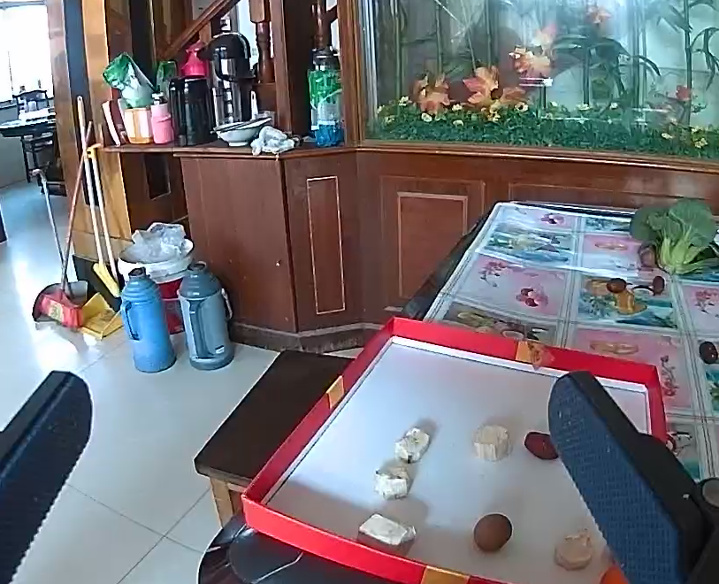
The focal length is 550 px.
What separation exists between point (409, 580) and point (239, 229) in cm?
161.6

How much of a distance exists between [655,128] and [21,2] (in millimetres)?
5239

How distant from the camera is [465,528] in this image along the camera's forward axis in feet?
1.06

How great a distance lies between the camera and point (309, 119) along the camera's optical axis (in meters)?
1.72

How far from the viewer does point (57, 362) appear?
1.84 m

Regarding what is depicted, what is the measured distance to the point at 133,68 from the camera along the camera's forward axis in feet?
5.81

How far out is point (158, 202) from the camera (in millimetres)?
2190

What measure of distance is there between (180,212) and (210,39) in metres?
0.76

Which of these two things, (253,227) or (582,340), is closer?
(582,340)

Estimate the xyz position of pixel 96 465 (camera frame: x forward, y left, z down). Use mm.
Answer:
(1368, 730, 517)

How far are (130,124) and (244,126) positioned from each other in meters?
0.54

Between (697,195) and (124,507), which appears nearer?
(124,507)

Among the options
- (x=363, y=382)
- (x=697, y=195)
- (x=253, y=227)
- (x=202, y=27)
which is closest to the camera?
(x=363, y=382)

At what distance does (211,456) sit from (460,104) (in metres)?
1.25

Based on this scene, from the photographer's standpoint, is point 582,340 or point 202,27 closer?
point 582,340

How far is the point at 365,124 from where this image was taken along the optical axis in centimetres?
169.8

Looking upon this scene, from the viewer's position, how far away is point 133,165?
2.03 meters

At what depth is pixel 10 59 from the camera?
3.94 m

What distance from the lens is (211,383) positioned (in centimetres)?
177.3

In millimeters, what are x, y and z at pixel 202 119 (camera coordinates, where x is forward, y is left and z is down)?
(1753, 538, -590)

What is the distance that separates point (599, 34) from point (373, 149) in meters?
0.79

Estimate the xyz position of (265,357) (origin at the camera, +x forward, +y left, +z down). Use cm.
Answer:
(191.8, 33.1, 23.8)

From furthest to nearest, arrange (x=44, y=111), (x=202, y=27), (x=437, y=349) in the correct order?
(x=44, y=111) > (x=202, y=27) > (x=437, y=349)
